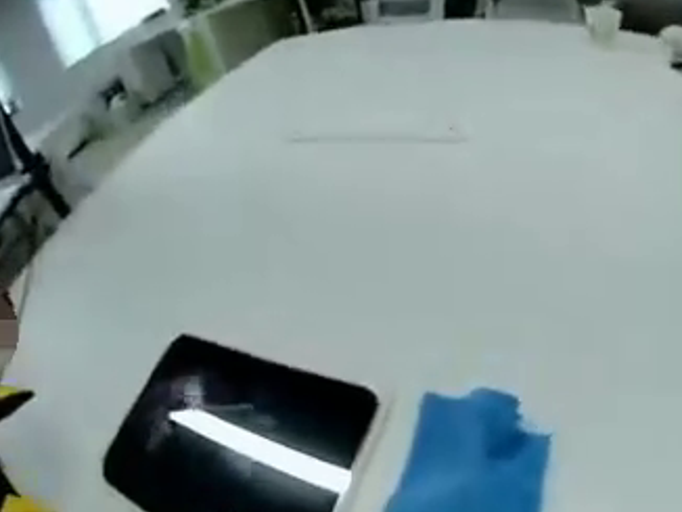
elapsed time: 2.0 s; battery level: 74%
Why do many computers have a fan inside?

The fan moves air over hot parts to keep them from overheating.

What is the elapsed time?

The elapsed time is 2.0 s.

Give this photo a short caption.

Tabletop with a shiny black object

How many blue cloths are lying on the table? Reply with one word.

One

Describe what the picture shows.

A wide white table fills most of the view, with a glossy black rounded rectangle and a piece of blue cloth near the front and a blurry room behind.

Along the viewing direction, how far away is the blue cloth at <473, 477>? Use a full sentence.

Relative to the camera, the blue cloth at <473, 477> sits at a depth of 0.221m.

